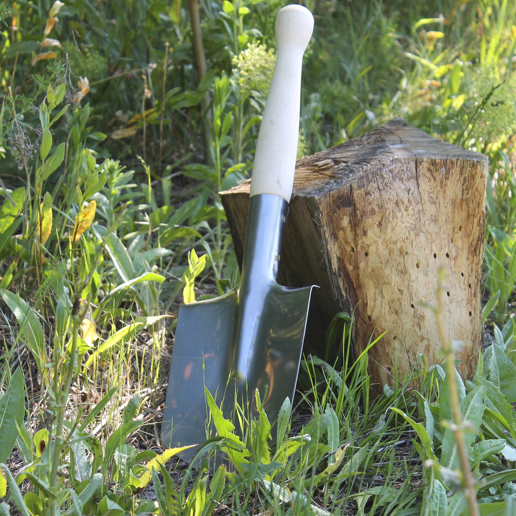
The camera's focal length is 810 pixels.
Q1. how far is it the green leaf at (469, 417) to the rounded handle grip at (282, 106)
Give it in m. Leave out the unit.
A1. 0.378

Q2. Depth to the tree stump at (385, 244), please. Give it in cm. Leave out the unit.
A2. 86.0

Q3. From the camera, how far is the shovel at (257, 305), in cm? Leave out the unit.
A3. 84.8

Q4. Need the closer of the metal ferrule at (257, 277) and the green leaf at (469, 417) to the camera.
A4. green leaf

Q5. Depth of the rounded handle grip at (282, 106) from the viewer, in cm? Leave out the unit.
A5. 87.9

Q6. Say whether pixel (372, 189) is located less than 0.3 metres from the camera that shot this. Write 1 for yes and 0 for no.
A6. 0

